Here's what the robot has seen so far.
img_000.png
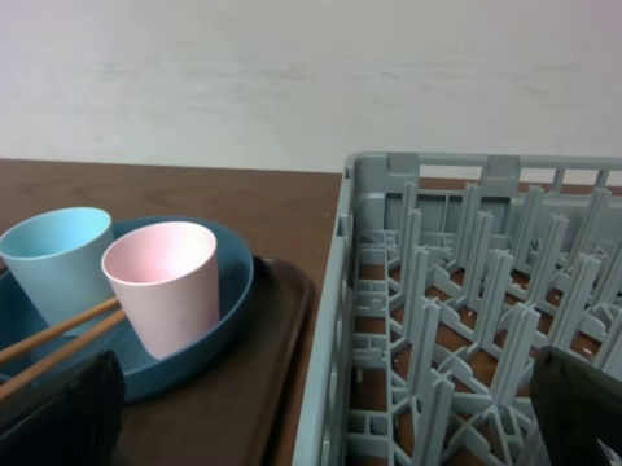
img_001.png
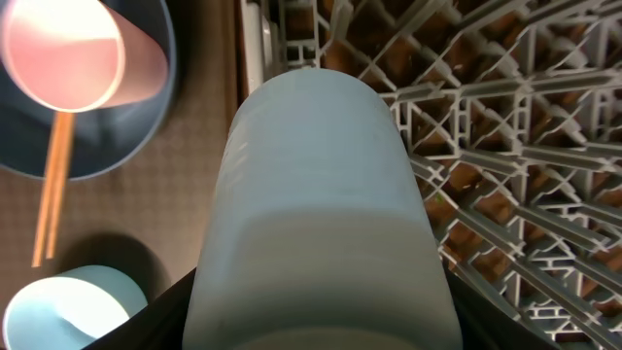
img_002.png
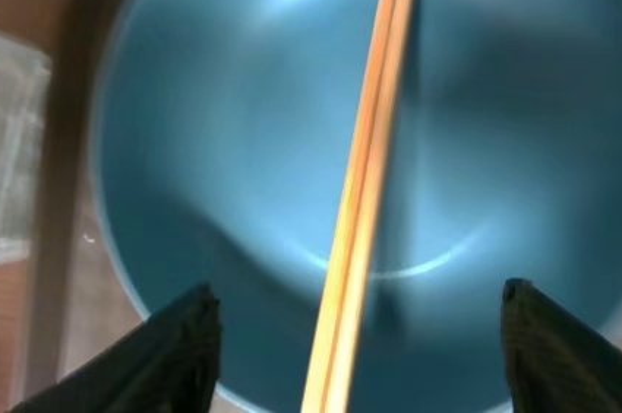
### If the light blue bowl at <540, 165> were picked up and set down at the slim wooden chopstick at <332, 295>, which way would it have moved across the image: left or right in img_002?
left

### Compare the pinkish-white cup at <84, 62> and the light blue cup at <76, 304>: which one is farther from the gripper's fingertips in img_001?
light blue cup

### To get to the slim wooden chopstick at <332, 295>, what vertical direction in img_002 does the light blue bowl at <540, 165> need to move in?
down

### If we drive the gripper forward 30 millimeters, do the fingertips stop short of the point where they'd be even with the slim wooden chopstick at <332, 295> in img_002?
yes

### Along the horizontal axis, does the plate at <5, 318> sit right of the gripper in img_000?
no

